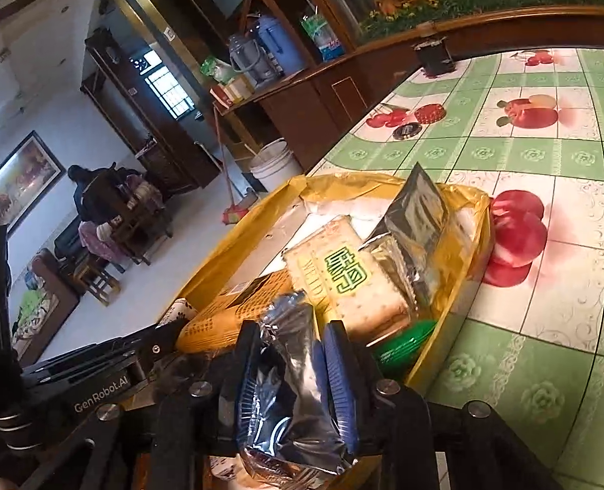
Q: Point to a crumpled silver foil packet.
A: (285, 407)
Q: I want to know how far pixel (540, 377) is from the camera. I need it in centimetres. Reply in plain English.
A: It's roughly 10.3 cm from the lens.
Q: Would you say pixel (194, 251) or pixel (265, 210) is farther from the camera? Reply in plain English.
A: It would be pixel (194, 251).
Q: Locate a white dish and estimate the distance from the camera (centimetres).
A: I don't see a white dish.
